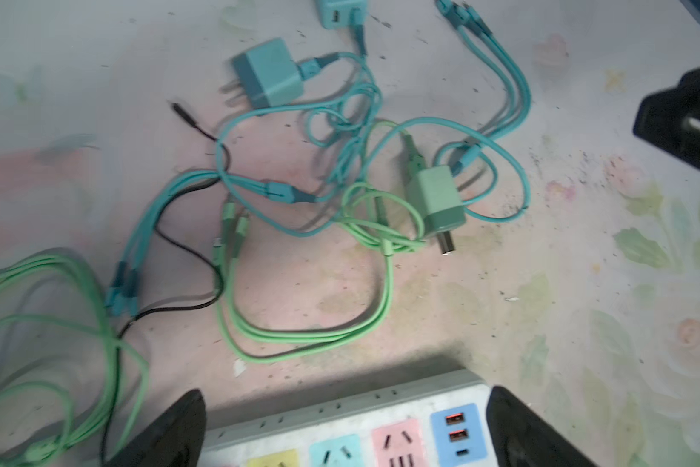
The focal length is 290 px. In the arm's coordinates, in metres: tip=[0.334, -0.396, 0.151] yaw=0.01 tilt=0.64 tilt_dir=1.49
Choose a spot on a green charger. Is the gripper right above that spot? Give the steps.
Green charger: at (434, 201)
Where the gripper would land: (329, 335)
Offset right in the image ≈ 0.074 m
Offset up in the image ≈ 0.091 m
Image right, in the arm's axes = (cos(yaw), sin(yaw)) = (cos(0.01), sin(0.01)) = (1.000, 0.010)
Image up, in the arm's axes = (-sin(yaw), cos(yaw)) = (-0.010, 1.000)
Move = offset right * image right + offset up * image up = 0.074 * (1.000, 0.010) + 0.091 * (-0.010, 1.000) = (0.073, 0.092) m
Target = tip + move = (0.334, -0.396) + (0.073, 0.092) = (0.407, -0.304) m
Length of the move = sqrt(0.073^2 + 0.092^2) = 0.117 m
Lined up (within 0.02 m)? 0.117 >= 0.02, so no
